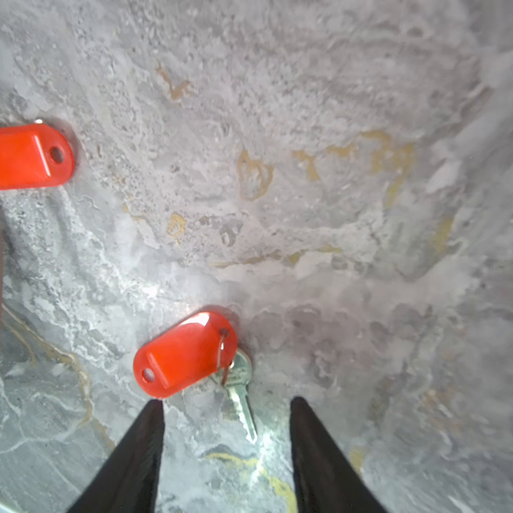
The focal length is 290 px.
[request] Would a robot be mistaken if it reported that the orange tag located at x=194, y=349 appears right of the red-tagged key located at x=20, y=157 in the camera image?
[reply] no
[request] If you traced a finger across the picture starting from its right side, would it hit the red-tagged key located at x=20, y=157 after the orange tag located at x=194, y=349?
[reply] yes
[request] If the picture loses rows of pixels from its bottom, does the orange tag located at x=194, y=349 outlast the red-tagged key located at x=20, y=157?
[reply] no
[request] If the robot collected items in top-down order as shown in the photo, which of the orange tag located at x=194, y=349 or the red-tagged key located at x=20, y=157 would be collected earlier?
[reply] the red-tagged key
